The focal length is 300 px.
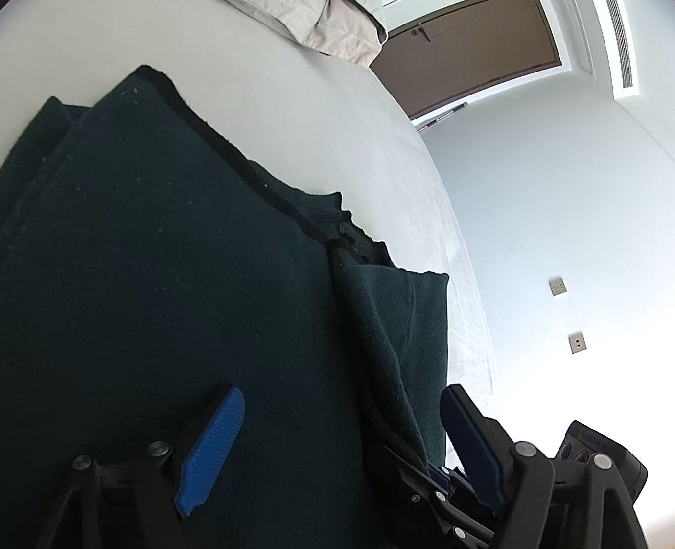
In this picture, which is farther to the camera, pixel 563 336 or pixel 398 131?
pixel 563 336

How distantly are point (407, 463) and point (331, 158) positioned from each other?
31.4 centimetres

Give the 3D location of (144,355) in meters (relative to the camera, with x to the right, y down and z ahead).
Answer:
(-0.073, 0.028, 0.093)

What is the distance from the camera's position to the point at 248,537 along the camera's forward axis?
8.5 cm

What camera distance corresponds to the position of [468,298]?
0.712m

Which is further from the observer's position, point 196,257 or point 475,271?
point 475,271

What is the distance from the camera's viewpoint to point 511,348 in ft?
4.230

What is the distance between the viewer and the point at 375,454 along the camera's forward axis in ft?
0.485

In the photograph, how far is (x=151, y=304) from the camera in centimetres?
10.3

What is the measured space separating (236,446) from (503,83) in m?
3.046

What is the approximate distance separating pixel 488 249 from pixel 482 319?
3.283 feet

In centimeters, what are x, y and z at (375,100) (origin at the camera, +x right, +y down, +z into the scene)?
(10.5, -50.0, 74.6)

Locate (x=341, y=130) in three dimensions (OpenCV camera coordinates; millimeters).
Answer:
(5, -212, 404)

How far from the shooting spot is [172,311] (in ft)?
0.359

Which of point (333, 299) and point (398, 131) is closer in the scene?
point (333, 299)

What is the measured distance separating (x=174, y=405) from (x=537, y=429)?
1525mm

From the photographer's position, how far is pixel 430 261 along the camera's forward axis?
53.7 cm

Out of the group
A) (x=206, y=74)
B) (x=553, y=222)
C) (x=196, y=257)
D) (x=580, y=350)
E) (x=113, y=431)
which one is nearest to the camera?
(x=113, y=431)

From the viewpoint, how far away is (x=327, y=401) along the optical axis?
0.154 meters

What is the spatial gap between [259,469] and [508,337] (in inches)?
60.40

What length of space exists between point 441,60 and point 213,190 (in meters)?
2.684

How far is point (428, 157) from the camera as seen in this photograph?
1.113 metres

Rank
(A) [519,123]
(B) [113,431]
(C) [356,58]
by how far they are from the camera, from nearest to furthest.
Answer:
(B) [113,431]
(C) [356,58]
(A) [519,123]
